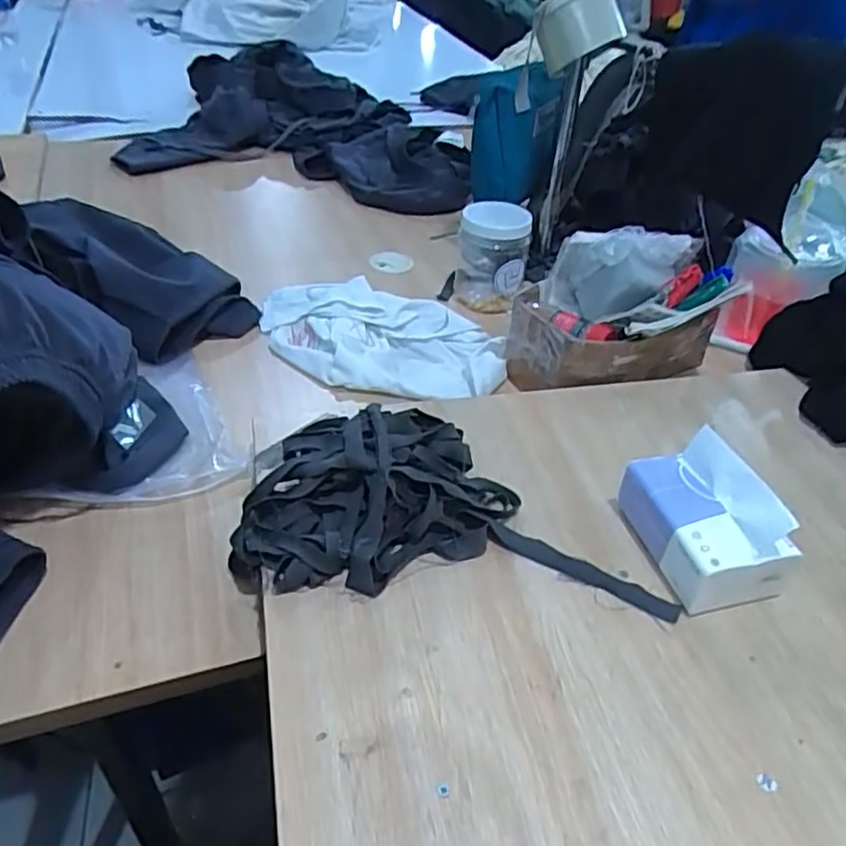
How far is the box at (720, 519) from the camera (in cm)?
54.3
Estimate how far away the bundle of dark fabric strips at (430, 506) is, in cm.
55.7
